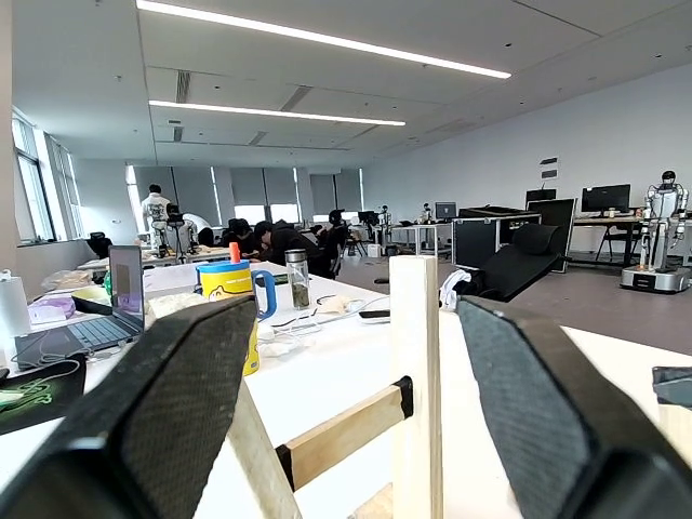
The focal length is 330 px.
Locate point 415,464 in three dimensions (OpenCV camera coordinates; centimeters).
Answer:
(4.6, 13.3, 24.1)

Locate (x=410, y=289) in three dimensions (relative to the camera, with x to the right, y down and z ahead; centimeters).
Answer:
(4.3, 0.4, 24.5)

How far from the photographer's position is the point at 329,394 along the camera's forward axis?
500 millimetres

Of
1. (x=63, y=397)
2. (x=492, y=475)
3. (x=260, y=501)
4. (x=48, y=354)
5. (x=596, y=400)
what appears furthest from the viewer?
(x=48, y=354)

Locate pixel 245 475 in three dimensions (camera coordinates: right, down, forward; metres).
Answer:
(-0.049, 0.088, 0.151)

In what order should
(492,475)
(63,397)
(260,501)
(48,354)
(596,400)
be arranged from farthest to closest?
(48,354) > (63,397) > (492,475) > (260,501) > (596,400)

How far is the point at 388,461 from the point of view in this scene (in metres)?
0.355

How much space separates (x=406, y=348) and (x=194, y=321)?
198 millimetres

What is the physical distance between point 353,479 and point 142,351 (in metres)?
0.332

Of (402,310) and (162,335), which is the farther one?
(402,310)

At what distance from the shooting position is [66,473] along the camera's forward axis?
4.5cm

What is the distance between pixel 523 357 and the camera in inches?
2.51

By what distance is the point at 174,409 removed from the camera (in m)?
0.061

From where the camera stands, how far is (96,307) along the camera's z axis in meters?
1.156

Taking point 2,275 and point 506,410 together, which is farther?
point 2,275

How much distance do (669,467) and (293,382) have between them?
0.548 m

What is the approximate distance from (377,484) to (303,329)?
51.5 cm

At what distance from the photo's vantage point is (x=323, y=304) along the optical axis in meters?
1.001

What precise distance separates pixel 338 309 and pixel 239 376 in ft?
2.800

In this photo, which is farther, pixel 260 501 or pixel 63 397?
pixel 63 397

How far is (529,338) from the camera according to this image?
0.064m

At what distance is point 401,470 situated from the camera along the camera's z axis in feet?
0.825
